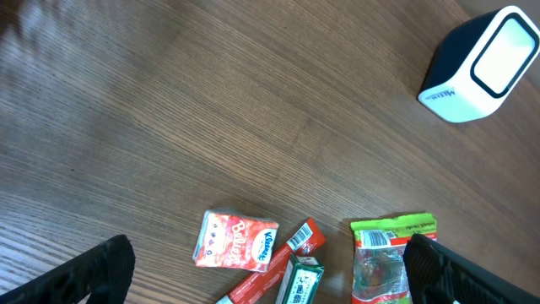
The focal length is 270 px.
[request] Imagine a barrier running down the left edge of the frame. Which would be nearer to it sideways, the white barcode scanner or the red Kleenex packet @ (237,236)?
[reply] The red Kleenex packet.
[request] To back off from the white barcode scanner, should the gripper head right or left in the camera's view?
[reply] Left.
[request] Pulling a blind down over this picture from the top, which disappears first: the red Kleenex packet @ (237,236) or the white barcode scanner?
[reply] The white barcode scanner.
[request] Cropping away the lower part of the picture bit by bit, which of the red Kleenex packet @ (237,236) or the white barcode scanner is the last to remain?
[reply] The white barcode scanner.
